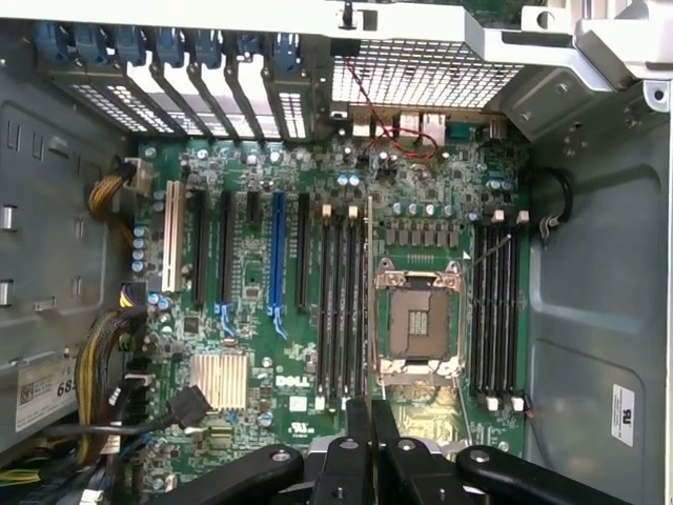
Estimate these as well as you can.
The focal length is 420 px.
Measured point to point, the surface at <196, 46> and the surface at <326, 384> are 25.0 cm apart.
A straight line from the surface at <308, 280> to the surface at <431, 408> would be 14.5 cm long.
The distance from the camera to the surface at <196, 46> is 21.4 cm.
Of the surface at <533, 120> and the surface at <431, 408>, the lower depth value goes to the surface at <533, 120>.
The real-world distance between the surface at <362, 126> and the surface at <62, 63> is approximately 19.7 cm.
